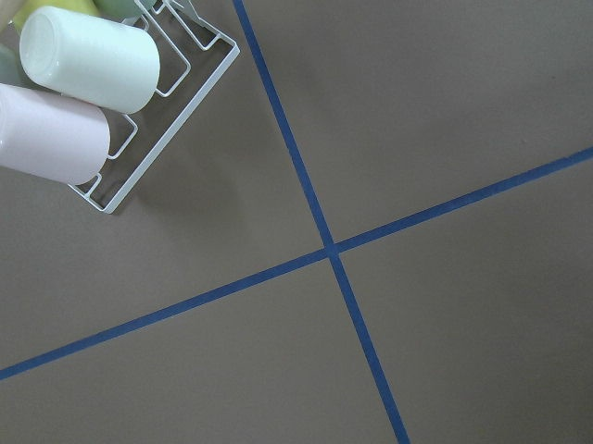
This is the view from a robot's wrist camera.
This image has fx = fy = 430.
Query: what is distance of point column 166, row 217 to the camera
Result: 449 mm
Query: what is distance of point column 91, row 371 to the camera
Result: 433 mm
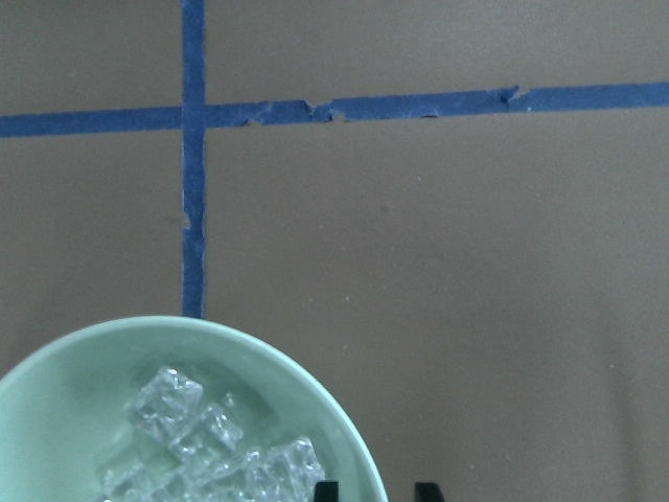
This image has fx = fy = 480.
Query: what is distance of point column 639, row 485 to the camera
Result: 181 mm
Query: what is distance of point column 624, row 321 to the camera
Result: 186 mm
